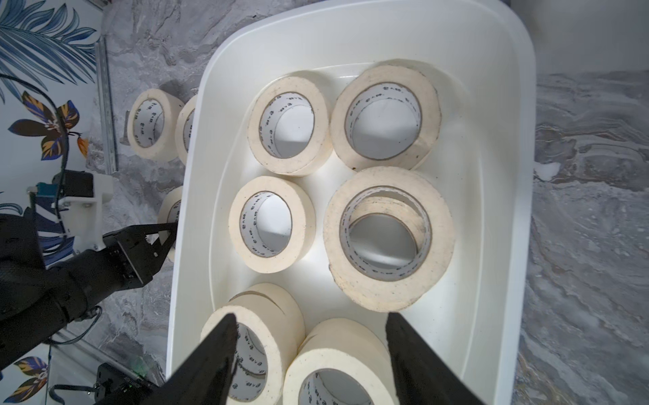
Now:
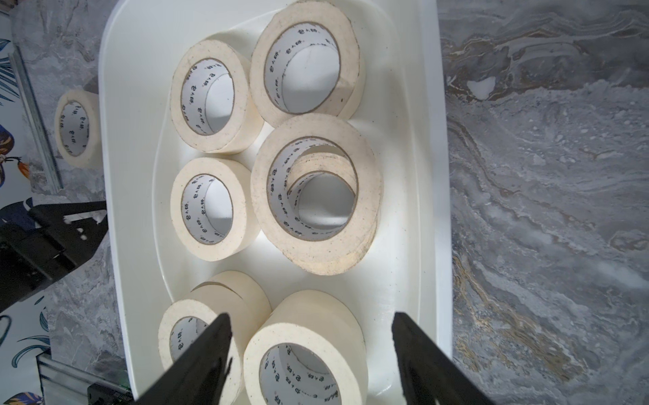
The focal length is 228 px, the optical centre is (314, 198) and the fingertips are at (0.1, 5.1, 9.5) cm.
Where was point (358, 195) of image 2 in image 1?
[430, 248]
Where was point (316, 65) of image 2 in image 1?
[390, 117]
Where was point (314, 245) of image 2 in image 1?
[378, 284]
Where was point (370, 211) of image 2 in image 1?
[440, 266]
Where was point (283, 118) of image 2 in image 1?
[359, 161]
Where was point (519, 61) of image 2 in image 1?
[585, 154]
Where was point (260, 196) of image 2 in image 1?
[332, 228]
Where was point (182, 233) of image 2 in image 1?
[236, 240]
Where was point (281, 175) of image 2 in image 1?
[350, 211]
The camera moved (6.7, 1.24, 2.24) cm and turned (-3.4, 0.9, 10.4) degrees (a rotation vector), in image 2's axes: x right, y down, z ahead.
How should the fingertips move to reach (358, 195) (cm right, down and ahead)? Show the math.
Same point in image 1: (430, 248)
Lens distortion: small
Corrected for the turn = (430, 248) rotated by (3.4, -0.9, -10.4) degrees = (430, 213)
Shift in x = 430 − 358 = 72 px
Pixels from centre = 430 − 314 = 116 px
Depth = (focal length × move right − pixels from centre × move ahead) ÷ shift = (228 × 6.7 − 116 × 2.24) ÷ 72 = (1527.6 − 259.84) ÷ 72 = 1267.76 ÷ 72 = 17.6 cm
Right of the camera = (x − centre x) × depth ÷ focal length = (358 − 314) × 17.6 ÷ 228 = 3.4 cm
Down from the camera = (y − centre y) × depth ÷ focal length = (195 − 198) × 17.6 ÷ 228 = -0.2 cm
Offset = (right, down, depth) − fingertips = (3.4, -0.2, 17.6) − (0.1, 5.1, 9.5) = (3.3, -5.3, 8.1) cm
Between the fingers? no
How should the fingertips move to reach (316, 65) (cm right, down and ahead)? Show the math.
Same point in image 1: (390, 117)
Lens distortion: small
Corrected for the turn = (390, 117) rotated by (3.4, -0.9, -10.4) degrees = (371, 89)
Shift in x = 371 − 316 = 55 px
Pixels from centre = 371 − 314 = 57 px
Depth = (focal length × move right − pixels from centre × move ahead) ÷ shift = (228 × 6.7 − 57 × 2.24) ÷ 55 = (1527.6 − 127.68) ÷ 55 = 1399.92 ÷ 55 = 25.5 cm
Right of the camera ≈ 0.3 cm
Down from the camera ≈ -13.9 cm
Offset = (right, down, depth) − fingertips = (0.3, -13.9, 25.5) − (0.1, 5.1, 9.5) = (0.2, -19.0, 16.0) cm
Between the fingers? no
